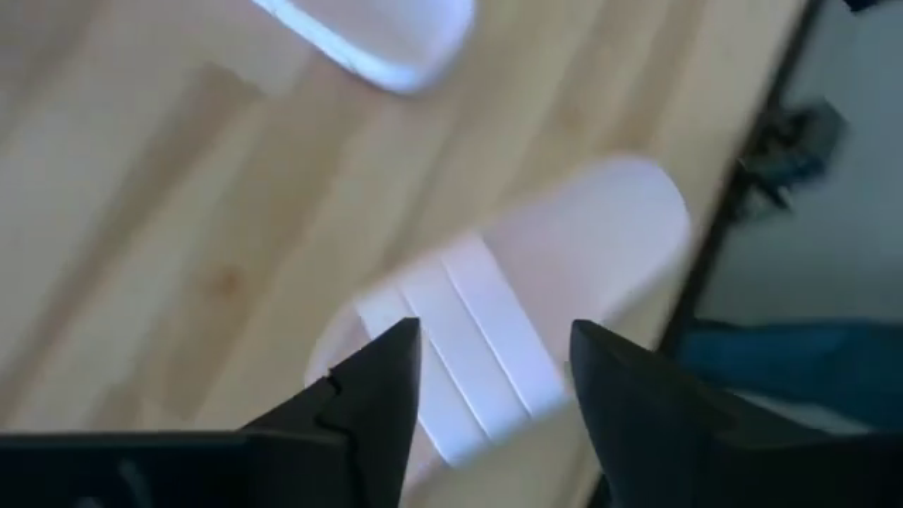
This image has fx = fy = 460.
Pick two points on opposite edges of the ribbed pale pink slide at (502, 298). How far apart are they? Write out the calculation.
True size ~ 9.7 cm
Edges: (465, 236), (564, 401)
Size in the image = sqrt((564 - 465)**2 + (401 - 236)**2) = 192 px
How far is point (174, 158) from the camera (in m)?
0.238
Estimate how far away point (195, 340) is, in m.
0.241
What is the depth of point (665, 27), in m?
0.326
